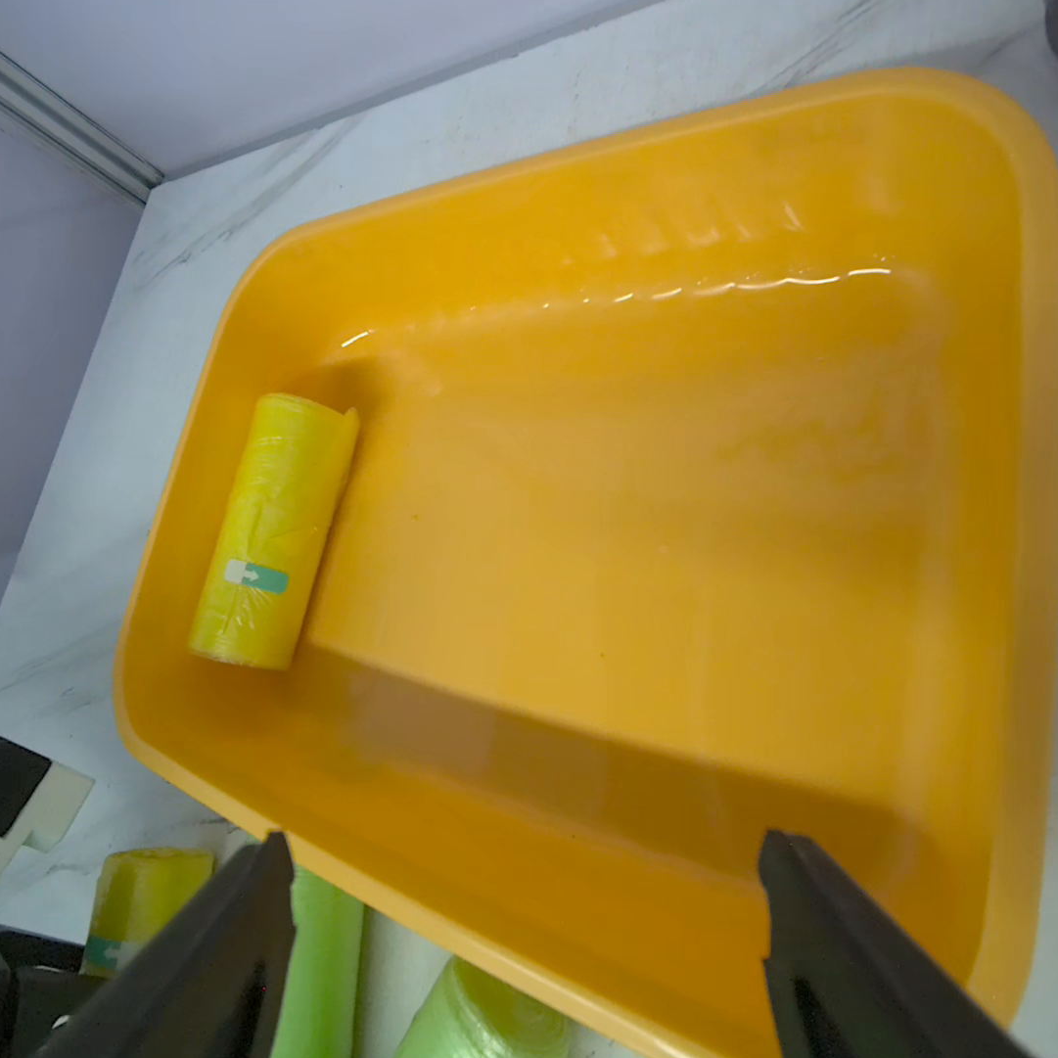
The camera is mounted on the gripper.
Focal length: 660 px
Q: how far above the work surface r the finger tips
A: 6.0 inches
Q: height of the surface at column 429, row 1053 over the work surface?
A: 1.8 inches
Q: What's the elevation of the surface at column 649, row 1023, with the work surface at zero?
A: 2.8 inches
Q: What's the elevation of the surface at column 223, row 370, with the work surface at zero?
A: 2.4 inches
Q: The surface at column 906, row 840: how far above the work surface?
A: 0.0 inches
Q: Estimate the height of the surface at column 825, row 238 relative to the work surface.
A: 0.7 inches
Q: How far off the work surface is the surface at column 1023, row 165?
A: 2.7 inches
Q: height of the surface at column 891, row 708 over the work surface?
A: 0.0 inches
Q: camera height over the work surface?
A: 9.6 inches
